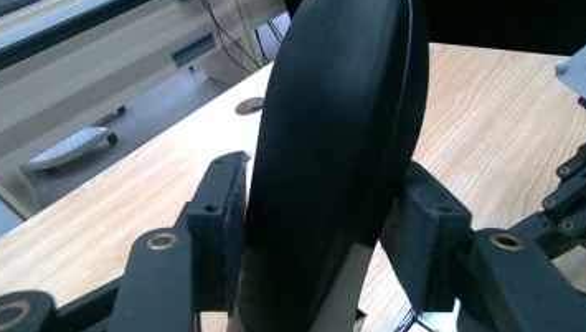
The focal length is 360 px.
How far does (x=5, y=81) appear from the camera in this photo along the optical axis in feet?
3.670

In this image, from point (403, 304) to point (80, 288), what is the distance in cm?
30.3

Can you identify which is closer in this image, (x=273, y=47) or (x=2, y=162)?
(x=2, y=162)

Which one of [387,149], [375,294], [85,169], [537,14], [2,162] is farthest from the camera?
[85,169]

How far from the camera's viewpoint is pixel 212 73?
2106mm

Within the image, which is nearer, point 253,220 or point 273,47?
point 253,220

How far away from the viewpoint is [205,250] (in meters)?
0.075

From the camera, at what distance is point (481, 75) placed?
451 millimetres

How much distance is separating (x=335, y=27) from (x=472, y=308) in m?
0.061

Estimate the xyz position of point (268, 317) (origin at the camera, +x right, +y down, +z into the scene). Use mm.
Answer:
(-6, 38, 91)

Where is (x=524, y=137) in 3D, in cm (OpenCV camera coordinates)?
(22.2, -2.7, 35.4)

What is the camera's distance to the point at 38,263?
386 millimetres

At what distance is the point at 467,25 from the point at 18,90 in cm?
146.9

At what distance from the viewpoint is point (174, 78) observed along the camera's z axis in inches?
90.52

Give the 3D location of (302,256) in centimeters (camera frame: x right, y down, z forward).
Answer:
(0.2, 2.1, 8.3)

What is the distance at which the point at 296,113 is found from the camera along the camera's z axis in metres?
0.081

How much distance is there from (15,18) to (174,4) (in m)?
0.545

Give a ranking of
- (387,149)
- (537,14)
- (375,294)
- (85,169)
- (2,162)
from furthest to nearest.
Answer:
(85,169) → (2,162) → (537,14) → (375,294) → (387,149)

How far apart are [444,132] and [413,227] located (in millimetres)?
337

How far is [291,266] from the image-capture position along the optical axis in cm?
8.5

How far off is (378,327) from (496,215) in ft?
0.442

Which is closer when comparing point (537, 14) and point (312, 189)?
point (312, 189)

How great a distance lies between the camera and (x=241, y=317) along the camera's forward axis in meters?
0.097
